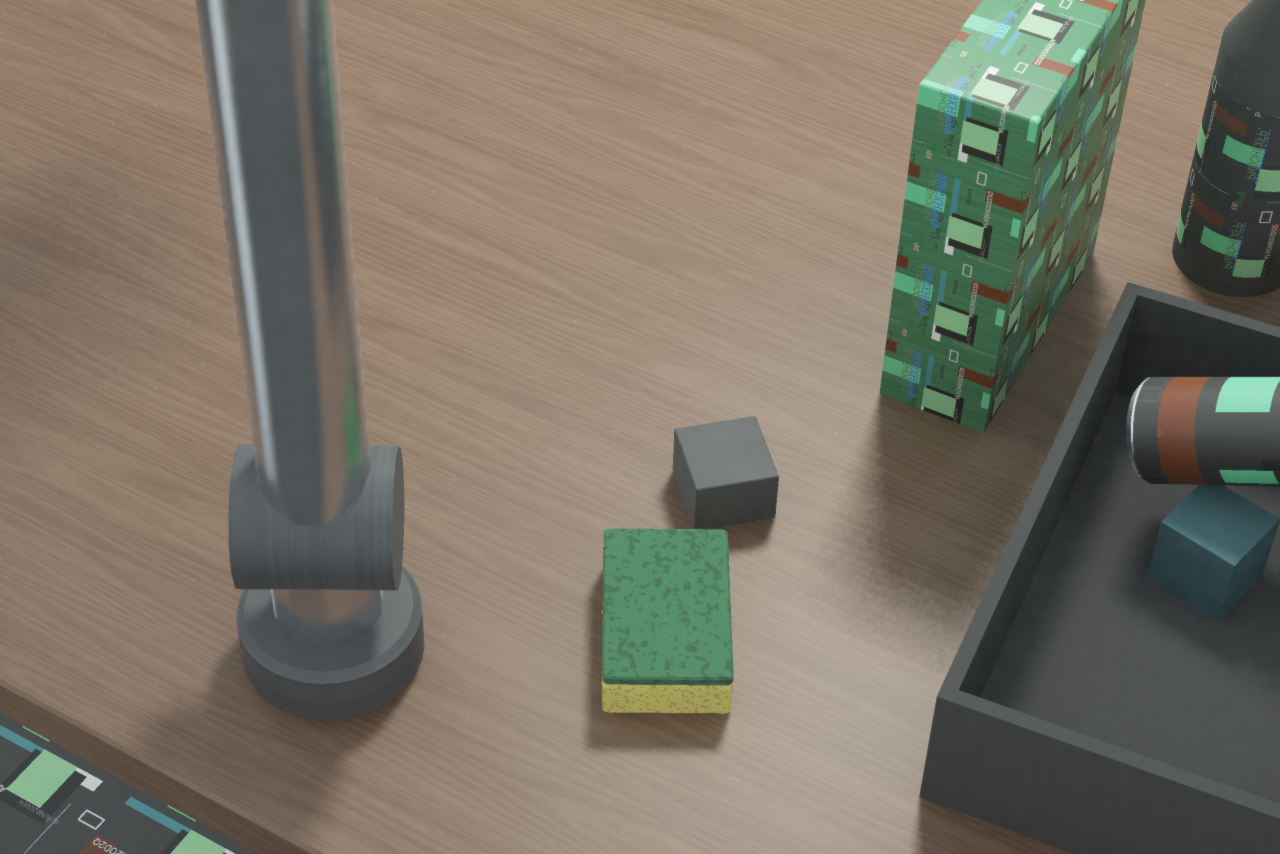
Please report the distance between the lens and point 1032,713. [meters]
about 1.143 m
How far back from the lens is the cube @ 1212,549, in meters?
about 1.162 m
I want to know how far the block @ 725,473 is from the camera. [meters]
about 1.209 m
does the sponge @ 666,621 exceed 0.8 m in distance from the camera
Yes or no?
yes
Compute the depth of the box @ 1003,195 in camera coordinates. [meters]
about 1.165 m
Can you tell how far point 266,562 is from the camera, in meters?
about 1.068 m
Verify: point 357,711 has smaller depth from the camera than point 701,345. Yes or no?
yes
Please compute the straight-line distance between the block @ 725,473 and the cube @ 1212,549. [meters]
about 0.241 m
